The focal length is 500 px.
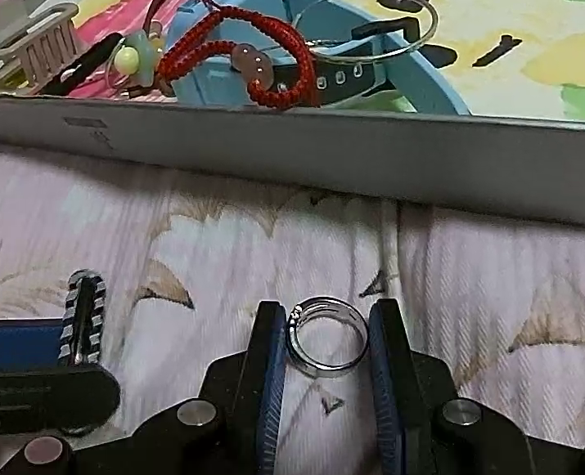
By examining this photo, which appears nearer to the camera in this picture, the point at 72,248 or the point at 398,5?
the point at 72,248

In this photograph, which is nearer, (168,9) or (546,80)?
(546,80)

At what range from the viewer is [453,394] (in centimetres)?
8.5

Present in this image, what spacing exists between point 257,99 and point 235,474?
0.085 m

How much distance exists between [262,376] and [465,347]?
0.133ft

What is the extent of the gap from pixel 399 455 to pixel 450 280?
0.046 m

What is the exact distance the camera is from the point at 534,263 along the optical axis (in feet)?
0.337

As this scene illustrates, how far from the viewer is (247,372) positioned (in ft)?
0.303

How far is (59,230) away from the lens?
0.529 ft

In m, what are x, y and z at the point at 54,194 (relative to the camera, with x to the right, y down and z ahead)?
(-0.090, -0.015, 0.174)

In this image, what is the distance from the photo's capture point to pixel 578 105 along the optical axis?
131 millimetres

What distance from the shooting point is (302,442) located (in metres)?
0.095

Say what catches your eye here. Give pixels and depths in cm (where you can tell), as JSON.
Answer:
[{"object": "silver ring", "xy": [309, 314]}, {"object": "red braided bracelet", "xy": [236, 55]}, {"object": "silver bangle", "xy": [375, 30]}, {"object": "box", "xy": [358, 161], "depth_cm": 12.3}]

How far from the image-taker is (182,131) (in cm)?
14.3

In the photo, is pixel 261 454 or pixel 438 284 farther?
pixel 438 284

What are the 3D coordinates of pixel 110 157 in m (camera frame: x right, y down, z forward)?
(-0.067, -0.028, 0.176)

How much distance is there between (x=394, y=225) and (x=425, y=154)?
0.067 feet

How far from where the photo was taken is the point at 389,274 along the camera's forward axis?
0.376 feet
